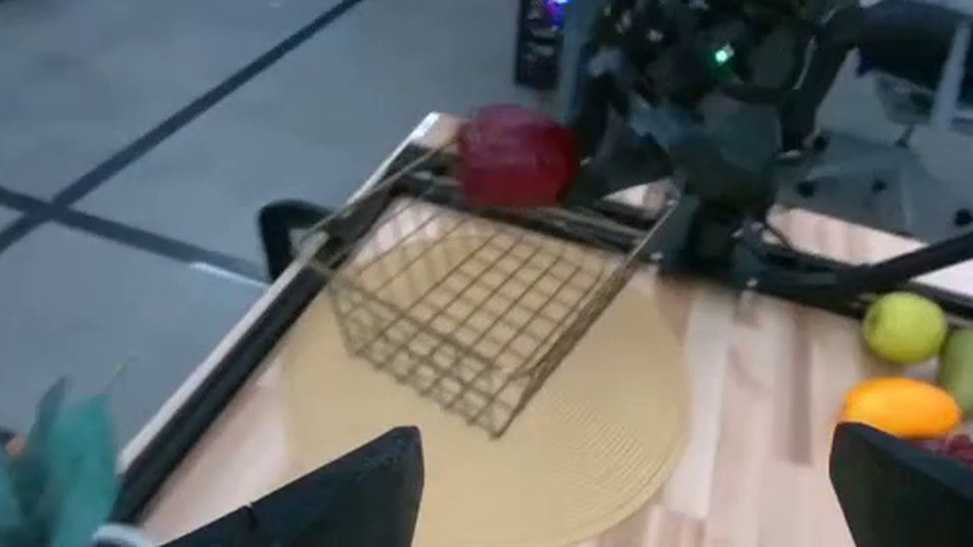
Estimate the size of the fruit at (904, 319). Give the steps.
Real size ≈ 7.1 cm
Edges: (904, 292), (904, 363)
Apparent size = 363 - 292 = 71 px
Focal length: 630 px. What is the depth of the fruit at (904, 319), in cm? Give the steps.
Depth = focal length · real size / apparent size = 630 · 7.1 / 71 = 63.0 cm
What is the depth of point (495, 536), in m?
0.477
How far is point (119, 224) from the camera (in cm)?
193.4
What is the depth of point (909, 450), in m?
0.091
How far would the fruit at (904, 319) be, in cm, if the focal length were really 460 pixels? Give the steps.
Depth = focal length · real size / apparent size = 460 · 7.1 / 71 = 46.0 cm
